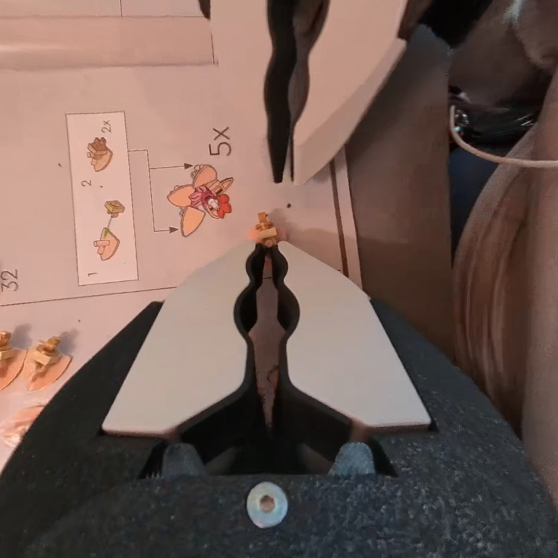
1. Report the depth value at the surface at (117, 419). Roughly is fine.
7 centimetres.
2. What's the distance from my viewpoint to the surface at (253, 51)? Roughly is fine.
10 centimetres.
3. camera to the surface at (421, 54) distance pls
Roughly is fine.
17 centimetres.
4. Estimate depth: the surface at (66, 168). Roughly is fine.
14 centimetres.
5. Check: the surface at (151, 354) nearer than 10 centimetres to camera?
Yes.
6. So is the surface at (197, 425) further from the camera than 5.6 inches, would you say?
No.
